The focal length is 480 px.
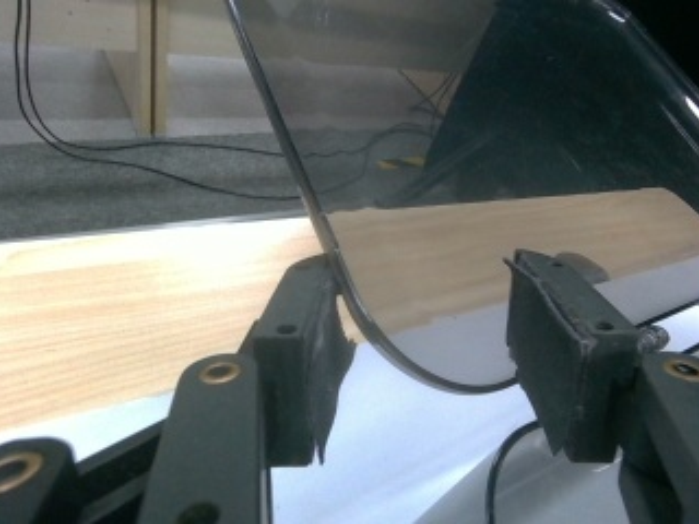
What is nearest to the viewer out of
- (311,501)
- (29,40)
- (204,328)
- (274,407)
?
(274,407)

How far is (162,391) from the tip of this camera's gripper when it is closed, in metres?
0.111

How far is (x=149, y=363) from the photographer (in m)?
0.185

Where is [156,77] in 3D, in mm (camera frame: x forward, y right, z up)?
(1220, -484, 465)

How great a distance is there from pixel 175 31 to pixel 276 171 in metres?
0.428

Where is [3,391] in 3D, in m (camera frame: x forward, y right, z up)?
(0.165, -0.116, -0.044)

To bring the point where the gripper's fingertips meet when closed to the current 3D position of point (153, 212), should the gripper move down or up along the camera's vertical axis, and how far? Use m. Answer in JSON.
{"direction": "up", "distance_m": 0.124}

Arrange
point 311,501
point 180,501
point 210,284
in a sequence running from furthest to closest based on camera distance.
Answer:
point 210,284 > point 311,501 > point 180,501

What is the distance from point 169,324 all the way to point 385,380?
0.094 metres

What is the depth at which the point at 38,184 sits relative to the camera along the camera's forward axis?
43.79 inches

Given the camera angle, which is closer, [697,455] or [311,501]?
[697,455]

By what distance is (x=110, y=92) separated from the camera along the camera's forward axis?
1405 millimetres

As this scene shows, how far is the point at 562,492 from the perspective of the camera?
0.613 feet

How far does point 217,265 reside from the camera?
0.240 meters

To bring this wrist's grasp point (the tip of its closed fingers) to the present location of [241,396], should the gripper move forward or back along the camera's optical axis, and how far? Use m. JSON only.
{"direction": "back", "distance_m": 0.047}

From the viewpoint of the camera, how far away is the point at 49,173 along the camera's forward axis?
3.753 ft

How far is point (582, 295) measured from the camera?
0.268 feet

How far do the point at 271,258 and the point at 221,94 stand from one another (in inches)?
58.26

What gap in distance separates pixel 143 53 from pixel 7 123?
1.256ft

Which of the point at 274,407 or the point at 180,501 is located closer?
the point at 180,501

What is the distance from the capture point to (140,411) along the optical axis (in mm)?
166

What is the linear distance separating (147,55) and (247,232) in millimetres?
1107

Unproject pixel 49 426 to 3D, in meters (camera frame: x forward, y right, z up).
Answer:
(0.157, -0.096, -0.053)

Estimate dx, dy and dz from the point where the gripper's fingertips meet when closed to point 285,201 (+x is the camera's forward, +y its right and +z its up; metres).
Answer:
(1.211, -0.192, 0.173)

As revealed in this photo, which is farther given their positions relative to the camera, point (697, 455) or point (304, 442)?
point (304, 442)

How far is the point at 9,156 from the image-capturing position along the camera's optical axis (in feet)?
3.756
